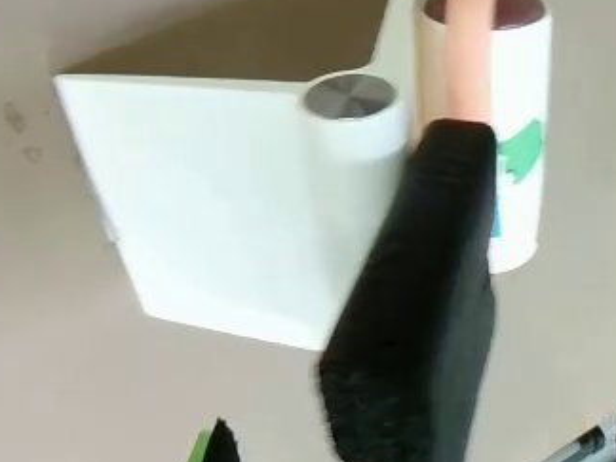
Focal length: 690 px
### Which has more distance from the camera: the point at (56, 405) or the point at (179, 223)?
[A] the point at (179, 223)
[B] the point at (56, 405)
[B] the point at (56, 405)

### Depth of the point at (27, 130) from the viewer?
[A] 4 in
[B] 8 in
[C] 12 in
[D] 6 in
[B] 8 in

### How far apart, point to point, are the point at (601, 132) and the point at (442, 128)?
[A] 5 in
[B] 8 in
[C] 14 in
[B] 8 in

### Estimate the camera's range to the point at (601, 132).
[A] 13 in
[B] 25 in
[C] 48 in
[A] 13 in

